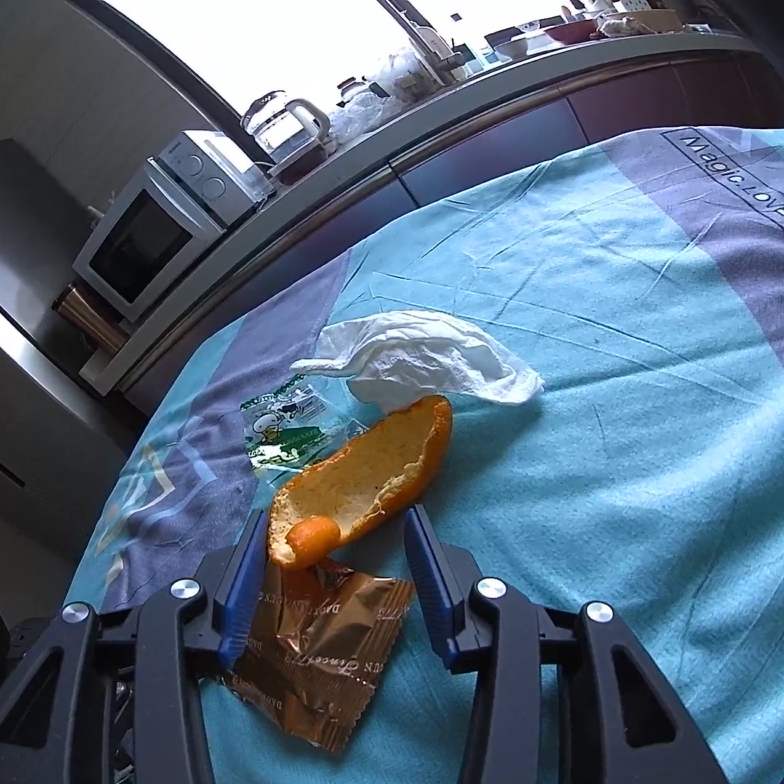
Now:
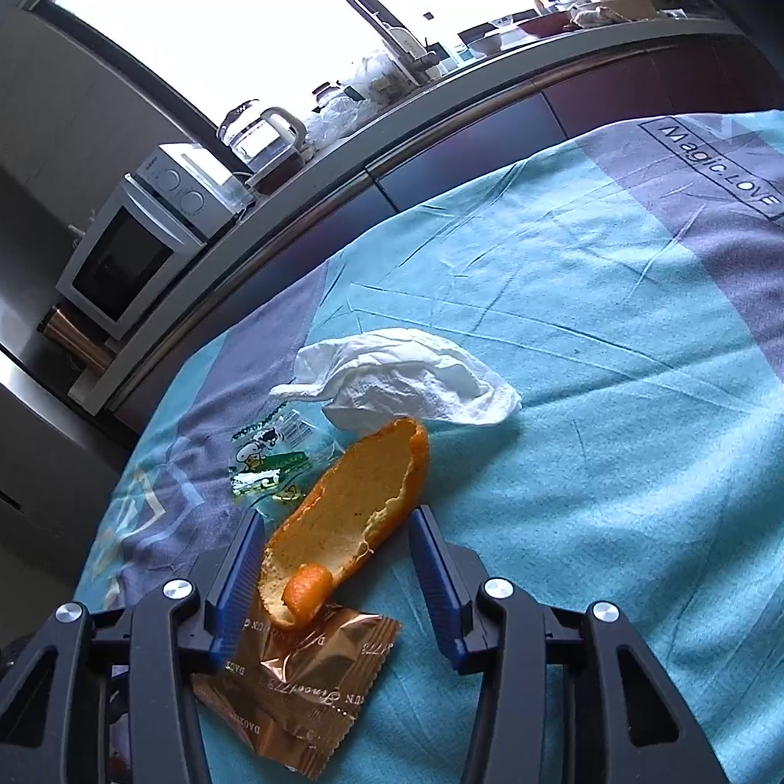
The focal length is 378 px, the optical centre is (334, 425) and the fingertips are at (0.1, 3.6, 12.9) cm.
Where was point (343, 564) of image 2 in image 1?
[354, 521]
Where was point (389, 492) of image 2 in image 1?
[409, 462]
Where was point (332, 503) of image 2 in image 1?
[353, 472]
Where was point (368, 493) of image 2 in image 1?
[392, 467]
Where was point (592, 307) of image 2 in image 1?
[612, 301]
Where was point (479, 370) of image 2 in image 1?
[503, 354]
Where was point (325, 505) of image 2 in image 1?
[347, 472]
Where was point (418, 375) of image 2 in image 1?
[445, 351]
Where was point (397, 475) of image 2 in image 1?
[421, 449]
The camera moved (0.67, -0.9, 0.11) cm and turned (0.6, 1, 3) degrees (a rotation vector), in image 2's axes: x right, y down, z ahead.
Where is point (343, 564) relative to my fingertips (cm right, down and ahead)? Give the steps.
Same point in image 1: (354, 521)
Lens distortion: too large to triangulate
Estimated depth: about 12.3 cm
Right of the camera: about 0.3 cm
Down from the camera: about 4.7 cm
Offset = (right, down, depth) - fingertips = (0.3, 4.7, 12.3) - (0.1, 3.6, 12.9) = (0.2, 1.1, -0.6) cm
Between the fingers? yes
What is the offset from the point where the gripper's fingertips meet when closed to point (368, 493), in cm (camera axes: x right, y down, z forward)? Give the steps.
Same point in image 1: (392, 467)
Lens distortion: small
With the camera's turn undone = (392, 467) rotated by (-0.6, -1, -3) degrees = (388, 468)
Shift in y = 468 - 493 = -25 px
Pixels from centre = 468 - 425 = 43 px
Depth = (focal length * move down - pixels from centre * move ahead) / shift = (378 * (-0.9) - 43 * 0.11) / (-25) = (-340.2 - 4.73) / (-25) = -344.93 / (-25) = 13.8 cm
Right of the camera = (x - centre x) * depth / focal length = (368 - 334) * 13.8 / 378 = 1.2 cm
Down from the camera = (y - centre y) * depth / focal length = (493 - 425) * 13.8 / 378 = 2.5 cm
Offset = (right, down, depth) - fingertips = (1.2, 2.5, 13.8) - (0.1, 3.6, 12.9) = (1.1, -1.1, 0.9) cm
Between the fingers? maybe
